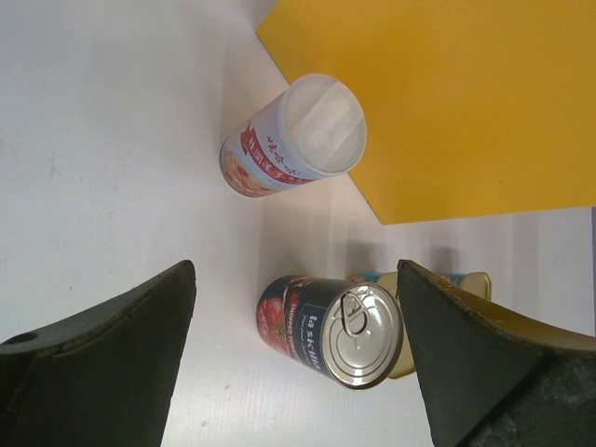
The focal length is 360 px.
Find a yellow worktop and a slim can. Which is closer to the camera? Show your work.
Yellow worktop: pixel (447, 103), depth ≈ 26.1 cm
Slim can: pixel (292, 139), depth ≈ 21.9 cm
Comparison: 21.9 < 26.1
Closer to the camera: slim can
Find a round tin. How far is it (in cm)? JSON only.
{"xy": [340, 331], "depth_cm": 24.8}
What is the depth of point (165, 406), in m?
0.116
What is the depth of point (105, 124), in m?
0.274
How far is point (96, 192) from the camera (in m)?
0.268
